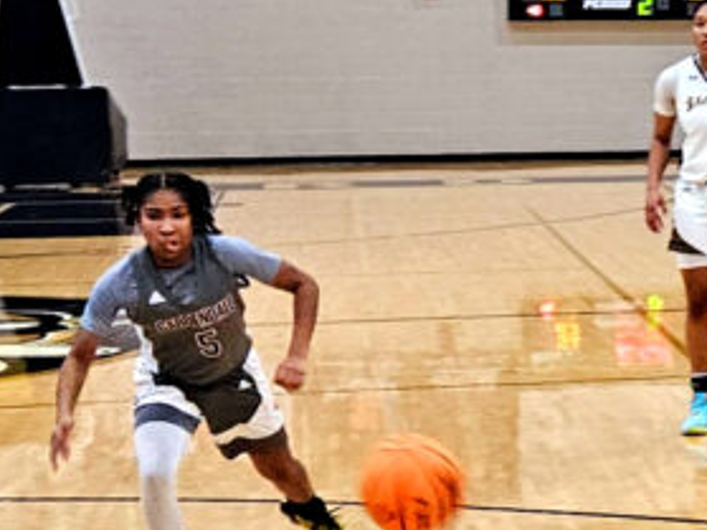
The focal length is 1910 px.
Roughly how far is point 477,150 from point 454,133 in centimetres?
39

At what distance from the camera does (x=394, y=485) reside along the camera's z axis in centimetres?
541

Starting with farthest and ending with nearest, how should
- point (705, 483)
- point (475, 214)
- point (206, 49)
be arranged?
point (206, 49), point (475, 214), point (705, 483)

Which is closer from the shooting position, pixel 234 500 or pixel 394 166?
pixel 234 500

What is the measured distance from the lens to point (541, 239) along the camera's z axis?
15.6 m

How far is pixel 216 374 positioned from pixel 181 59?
773 inches

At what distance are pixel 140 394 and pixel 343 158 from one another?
19799mm

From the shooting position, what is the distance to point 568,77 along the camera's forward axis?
25.5 metres

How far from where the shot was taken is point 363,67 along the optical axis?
25187 mm

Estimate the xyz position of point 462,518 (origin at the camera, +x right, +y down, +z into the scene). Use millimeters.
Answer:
(375, 869, 6519)

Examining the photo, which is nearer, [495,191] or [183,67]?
[495,191]

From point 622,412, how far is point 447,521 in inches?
115

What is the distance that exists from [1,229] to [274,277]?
38.0ft

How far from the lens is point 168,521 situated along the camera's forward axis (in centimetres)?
543

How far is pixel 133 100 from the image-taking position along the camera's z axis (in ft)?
82.3

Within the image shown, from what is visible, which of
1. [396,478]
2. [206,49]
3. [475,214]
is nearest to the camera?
[396,478]

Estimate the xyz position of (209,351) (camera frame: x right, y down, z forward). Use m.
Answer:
(-0.42, 0.25, 5.57)

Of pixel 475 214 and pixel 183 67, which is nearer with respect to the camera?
pixel 475 214

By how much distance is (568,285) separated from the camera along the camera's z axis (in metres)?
12.6

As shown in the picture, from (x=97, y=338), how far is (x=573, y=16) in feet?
67.6

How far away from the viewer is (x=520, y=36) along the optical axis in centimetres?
2543

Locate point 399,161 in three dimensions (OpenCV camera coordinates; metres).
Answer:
(0.62, -1.39, 25.49)

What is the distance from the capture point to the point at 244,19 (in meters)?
24.9
